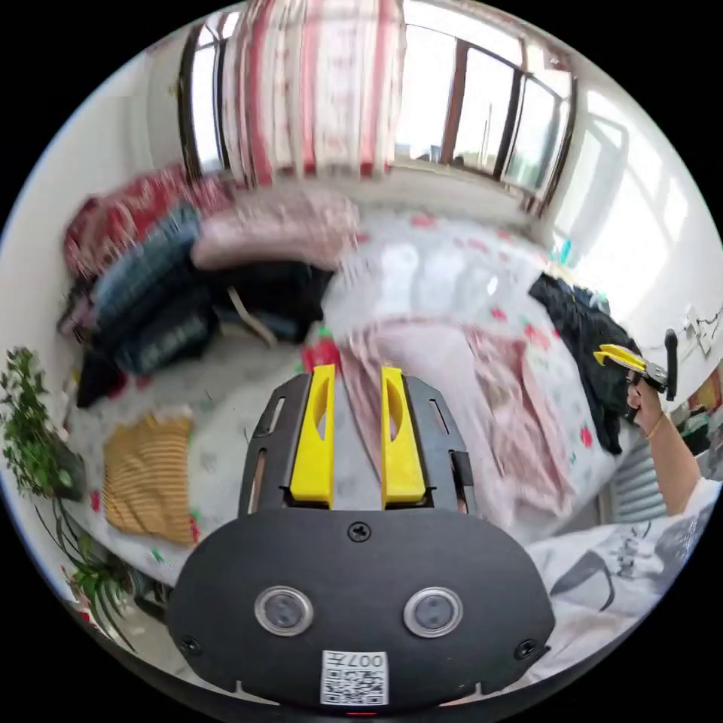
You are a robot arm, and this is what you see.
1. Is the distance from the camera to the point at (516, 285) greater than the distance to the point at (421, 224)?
No
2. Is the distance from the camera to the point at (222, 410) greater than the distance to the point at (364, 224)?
No
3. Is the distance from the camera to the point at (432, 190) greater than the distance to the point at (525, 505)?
Yes
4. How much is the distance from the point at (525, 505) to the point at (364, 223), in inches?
58.8in
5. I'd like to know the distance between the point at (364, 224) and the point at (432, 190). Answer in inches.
32.5in
